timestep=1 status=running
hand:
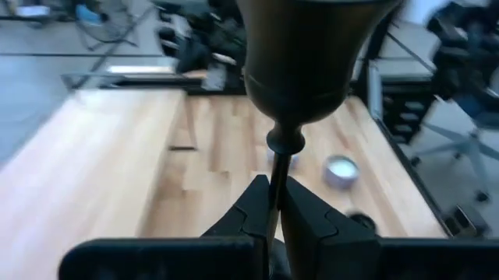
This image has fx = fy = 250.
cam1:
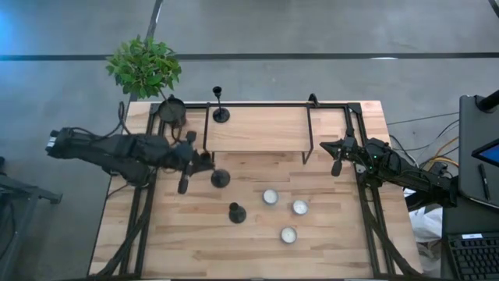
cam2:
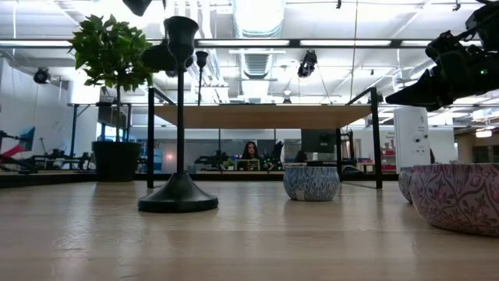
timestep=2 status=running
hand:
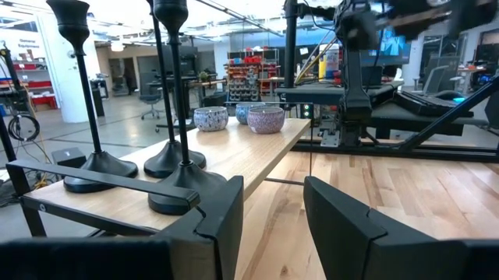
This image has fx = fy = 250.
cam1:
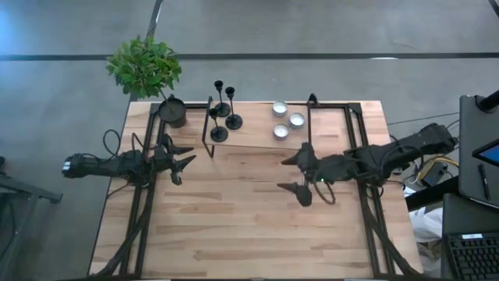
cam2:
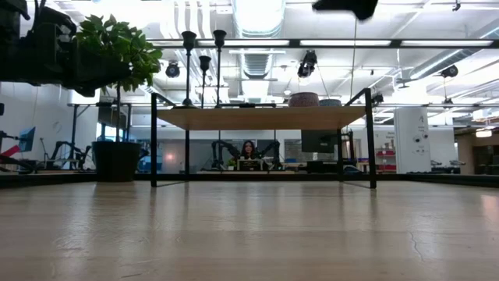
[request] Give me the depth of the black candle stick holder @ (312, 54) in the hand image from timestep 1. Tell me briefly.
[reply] About 2.4 inches from the camera.
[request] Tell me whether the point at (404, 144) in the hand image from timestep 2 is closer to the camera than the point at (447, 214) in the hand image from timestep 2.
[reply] no
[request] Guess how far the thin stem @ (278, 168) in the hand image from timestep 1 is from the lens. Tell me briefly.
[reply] It's 3.5 inches away.
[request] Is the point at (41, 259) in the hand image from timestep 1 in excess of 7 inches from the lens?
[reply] yes
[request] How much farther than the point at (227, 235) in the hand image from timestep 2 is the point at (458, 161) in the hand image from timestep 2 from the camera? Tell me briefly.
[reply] It's 25.7 inches deeper.
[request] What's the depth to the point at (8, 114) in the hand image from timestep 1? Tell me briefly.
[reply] Maybe 79.7 inches.
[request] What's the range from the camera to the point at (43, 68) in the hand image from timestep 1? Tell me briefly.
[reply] Looks like 103.5 inches.
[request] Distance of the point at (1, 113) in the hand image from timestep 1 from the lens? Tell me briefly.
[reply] The point at (1, 113) in the hand image from timestep 1 sits about 79.8 inches away.
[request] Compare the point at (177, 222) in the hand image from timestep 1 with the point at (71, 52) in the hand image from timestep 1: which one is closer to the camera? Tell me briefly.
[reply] the point at (177, 222) in the hand image from timestep 1
